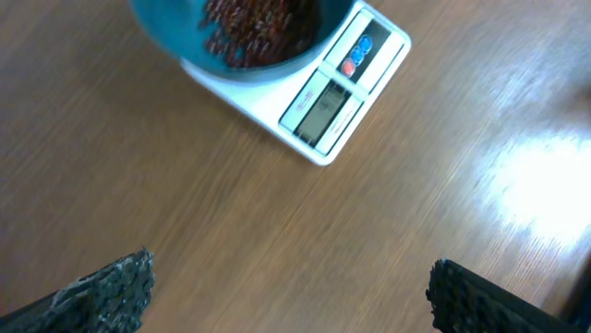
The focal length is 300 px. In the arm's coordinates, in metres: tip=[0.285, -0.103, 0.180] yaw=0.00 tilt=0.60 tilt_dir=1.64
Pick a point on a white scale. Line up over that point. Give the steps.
White scale: at (310, 105)
Going straight down, the gripper lands at: (303, 231)
Gap right in the image ≈ 0.006 m
Gap up in the image ≈ 0.116 m
Image right, in the arm's axes = (cos(yaw), sin(yaw)) = (cos(0.00), sin(0.00)) = (1.000, 0.000)
Image up, in the arm's axes = (-sin(yaw), cos(yaw)) = (0.000, 1.000)
Move = gap right × image right + gap up × image up = 0.006 × (1.000, 0.000) + 0.116 × (0.000, 1.000) = (0.006, 0.116) m
New position = tip + move = (0.285, -0.103) + (0.006, 0.116) = (0.291, 0.013) m
Distance to move = √(0.006² + 0.116²) = 0.116 m
Lined up before the move (within 0.02 m)? 0.116 ≥ 0.02, so no
